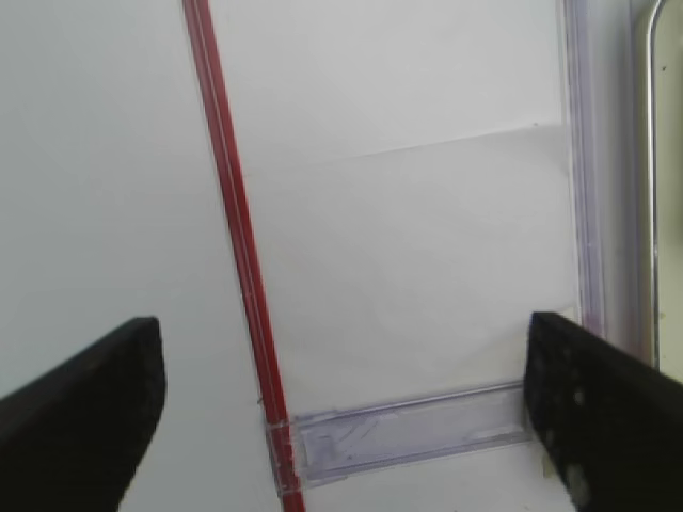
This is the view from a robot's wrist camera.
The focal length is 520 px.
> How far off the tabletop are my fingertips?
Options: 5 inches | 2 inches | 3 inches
5 inches
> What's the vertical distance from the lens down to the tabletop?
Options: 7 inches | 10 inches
10 inches
